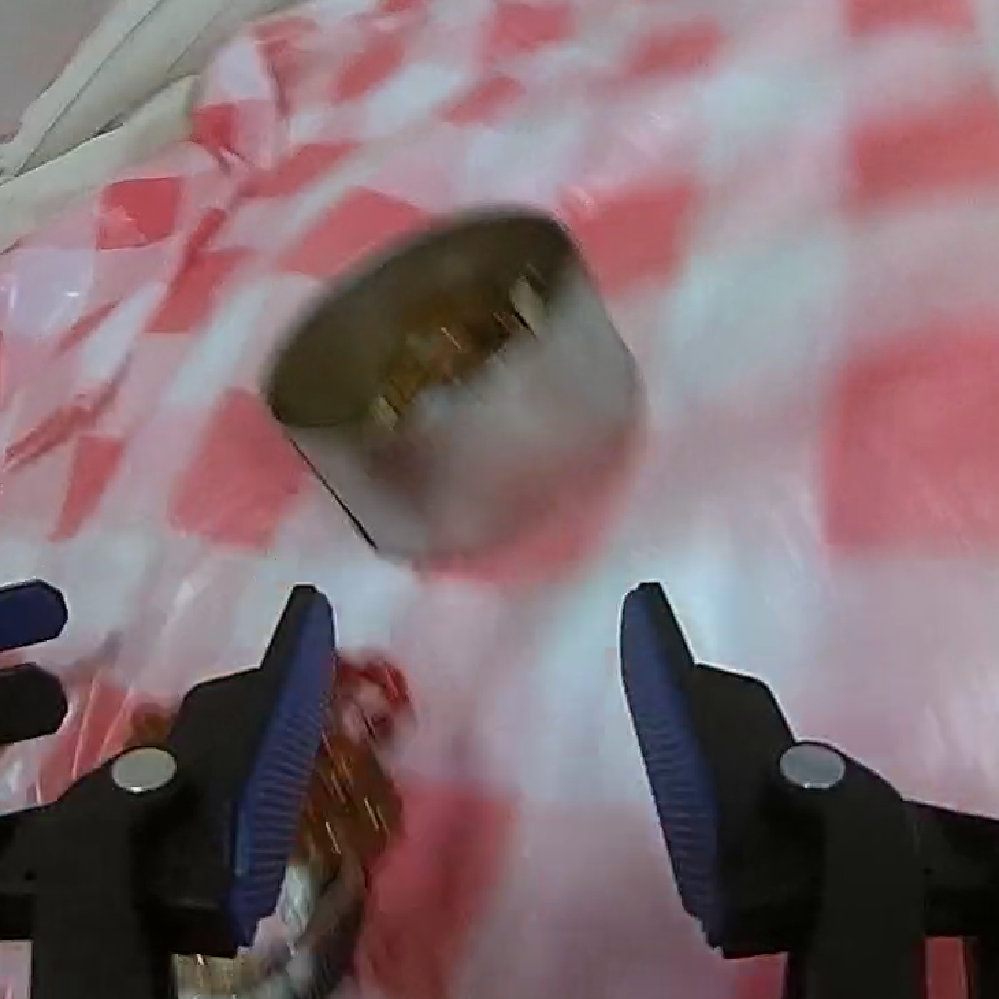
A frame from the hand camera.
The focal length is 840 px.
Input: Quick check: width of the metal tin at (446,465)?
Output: 8.5 centimeters
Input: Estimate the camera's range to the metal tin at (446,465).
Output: 20.3 centimeters
